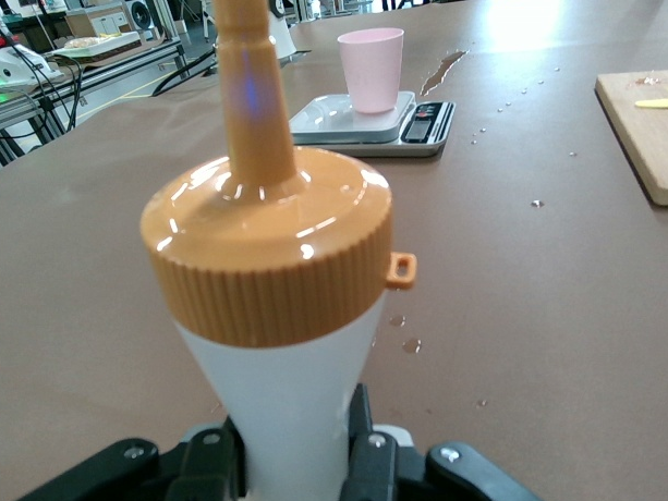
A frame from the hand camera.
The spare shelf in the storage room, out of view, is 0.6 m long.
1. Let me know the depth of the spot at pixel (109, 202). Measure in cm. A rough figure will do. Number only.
51
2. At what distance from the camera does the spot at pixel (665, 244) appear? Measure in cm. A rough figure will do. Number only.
30
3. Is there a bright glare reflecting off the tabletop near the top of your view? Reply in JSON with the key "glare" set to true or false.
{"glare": true}
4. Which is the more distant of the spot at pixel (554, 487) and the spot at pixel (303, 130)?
spot at pixel (303, 130)
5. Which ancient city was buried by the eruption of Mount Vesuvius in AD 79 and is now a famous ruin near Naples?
Pompeii
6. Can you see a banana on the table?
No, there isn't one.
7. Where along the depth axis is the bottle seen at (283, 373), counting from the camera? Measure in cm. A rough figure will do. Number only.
9
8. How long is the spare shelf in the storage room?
0.6 m
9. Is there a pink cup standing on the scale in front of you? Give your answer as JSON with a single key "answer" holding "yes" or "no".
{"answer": "yes"}
